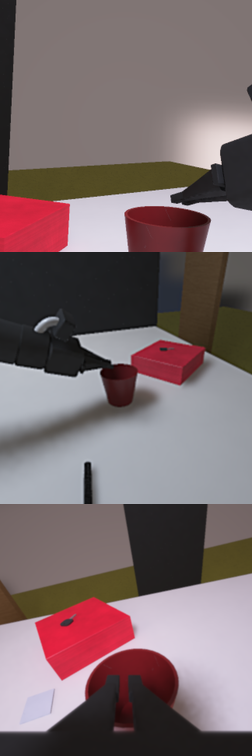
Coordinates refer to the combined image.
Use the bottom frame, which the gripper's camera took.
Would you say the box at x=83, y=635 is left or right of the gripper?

left

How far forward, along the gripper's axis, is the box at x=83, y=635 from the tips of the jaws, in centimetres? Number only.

16

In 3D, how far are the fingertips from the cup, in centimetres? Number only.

6

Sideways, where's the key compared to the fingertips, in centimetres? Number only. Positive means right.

-12

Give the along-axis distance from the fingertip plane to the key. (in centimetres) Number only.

21

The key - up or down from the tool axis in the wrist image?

up

